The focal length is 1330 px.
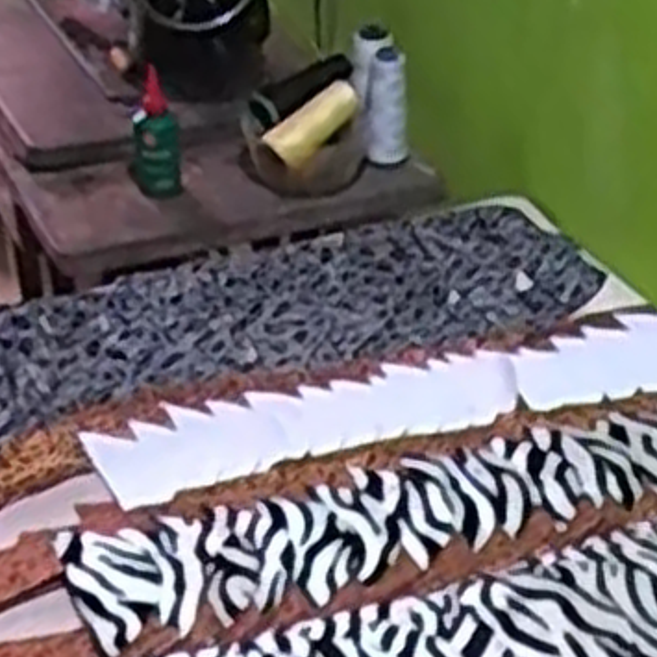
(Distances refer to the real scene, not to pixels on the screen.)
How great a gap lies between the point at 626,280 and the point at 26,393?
519mm

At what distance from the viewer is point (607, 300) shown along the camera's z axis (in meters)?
1.14

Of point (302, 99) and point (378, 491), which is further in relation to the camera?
point (302, 99)

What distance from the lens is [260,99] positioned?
1.38 meters

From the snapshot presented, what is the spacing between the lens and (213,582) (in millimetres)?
840

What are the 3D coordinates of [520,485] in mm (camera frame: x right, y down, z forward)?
(133, 109, 912)

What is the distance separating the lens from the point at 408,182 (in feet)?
4.45

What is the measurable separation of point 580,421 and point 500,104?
0.46 meters

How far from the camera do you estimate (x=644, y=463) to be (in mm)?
932

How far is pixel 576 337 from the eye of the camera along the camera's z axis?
1.09 metres

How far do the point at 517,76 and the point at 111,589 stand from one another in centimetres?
69.7

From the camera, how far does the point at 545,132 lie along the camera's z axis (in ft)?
4.16

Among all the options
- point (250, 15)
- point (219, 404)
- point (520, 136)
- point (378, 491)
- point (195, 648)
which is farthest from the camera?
point (250, 15)

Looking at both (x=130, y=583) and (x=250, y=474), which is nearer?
(x=130, y=583)

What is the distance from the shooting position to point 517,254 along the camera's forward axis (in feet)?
3.92

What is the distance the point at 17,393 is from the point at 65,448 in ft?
0.24

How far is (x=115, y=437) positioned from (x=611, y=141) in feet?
1.72

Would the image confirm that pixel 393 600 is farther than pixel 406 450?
No

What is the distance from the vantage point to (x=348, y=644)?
0.79m

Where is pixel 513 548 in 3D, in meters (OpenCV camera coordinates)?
(0.121, 0.144, 0.860)

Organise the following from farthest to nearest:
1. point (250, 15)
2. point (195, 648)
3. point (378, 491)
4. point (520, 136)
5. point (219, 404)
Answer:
1. point (250, 15)
2. point (520, 136)
3. point (219, 404)
4. point (378, 491)
5. point (195, 648)

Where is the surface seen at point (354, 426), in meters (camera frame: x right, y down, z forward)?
(0.019, 0.072, 0.979)

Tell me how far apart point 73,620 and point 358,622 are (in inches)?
6.83
